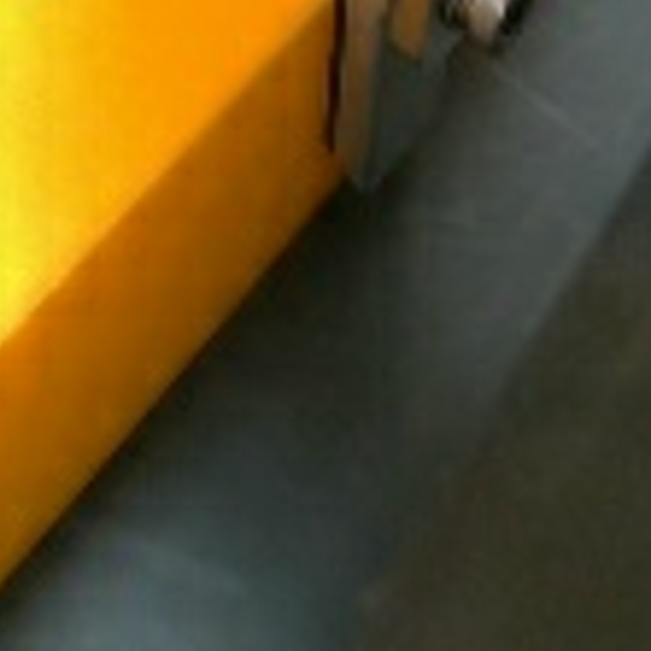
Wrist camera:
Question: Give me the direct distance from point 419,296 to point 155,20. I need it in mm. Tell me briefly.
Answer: From point 419,296 to point 155,20 it is 55mm.

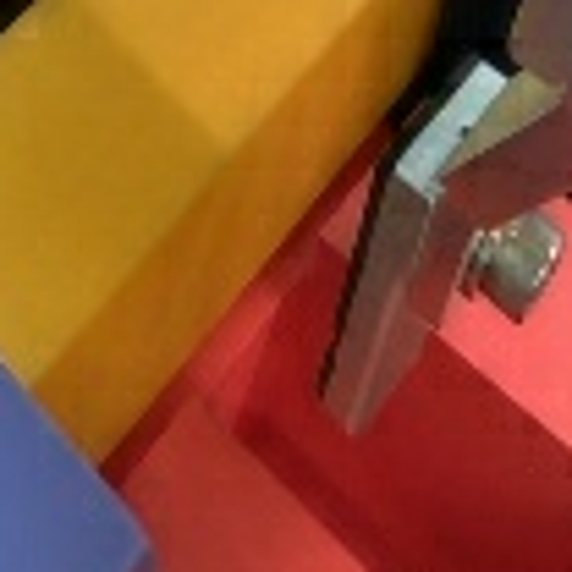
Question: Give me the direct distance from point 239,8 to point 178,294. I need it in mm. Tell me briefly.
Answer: From point 239,8 to point 178,294 it is 34mm.

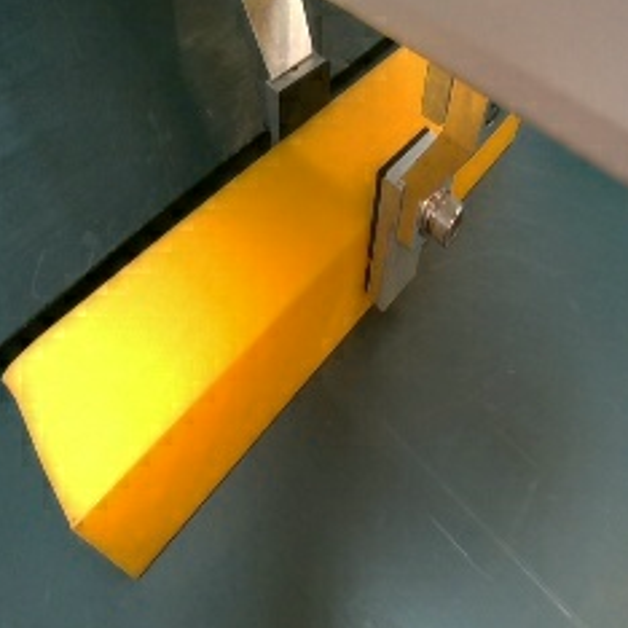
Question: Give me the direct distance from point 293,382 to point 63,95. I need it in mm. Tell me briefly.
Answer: From point 293,382 to point 63,95 it is 103mm.

